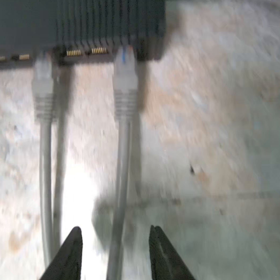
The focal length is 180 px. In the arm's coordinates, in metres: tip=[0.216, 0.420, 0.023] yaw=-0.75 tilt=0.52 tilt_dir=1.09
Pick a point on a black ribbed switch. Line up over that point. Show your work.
Black ribbed switch: pixel (32, 13)
Going straight down, the gripper lands at: (115, 230)
Error right in the picture ≈ -0.037 m
Error up in the picture ≈ 0.106 m
Picture right, in the arm's axes = (cos(yaw), sin(yaw)) = (cos(-0.75), sin(-0.75)) = (0.732, -0.682)
Picture up, in the arm's axes = (-sin(yaw), cos(yaw)) = (0.682, 0.732)
Move = error right · picture right + error up · picture up = -0.037 · (0.732, -0.682) + 0.106 · (0.682, 0.732) = (0.045, 0.103) m
Goal = tip + move = (0.216, 0.420) + (0.045, 0.103) = (0.261, 0.523) m
Distance to move = √(0.045² + 0.103²) = 0.112 m
Lined up before moving (within 0.02 m)? 0.112 ≥ 0.02, so no
